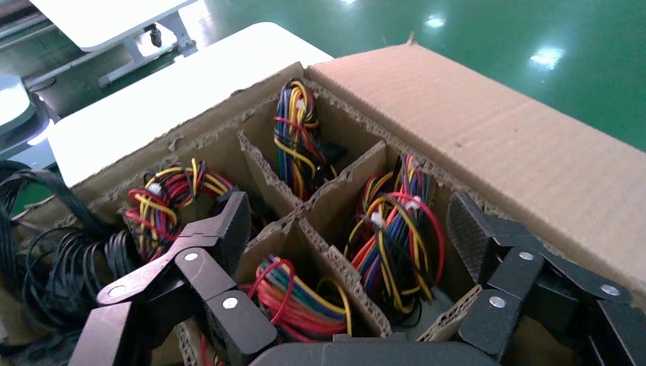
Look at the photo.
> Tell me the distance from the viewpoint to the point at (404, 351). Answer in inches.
~2.6 in
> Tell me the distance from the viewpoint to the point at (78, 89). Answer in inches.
~72.3 in
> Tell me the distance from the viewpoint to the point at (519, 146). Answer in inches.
~8.1 in
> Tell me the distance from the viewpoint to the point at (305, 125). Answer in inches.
~9.9 in
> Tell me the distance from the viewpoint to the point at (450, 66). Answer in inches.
~11.1 in
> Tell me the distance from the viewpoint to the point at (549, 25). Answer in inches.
~66.4 in
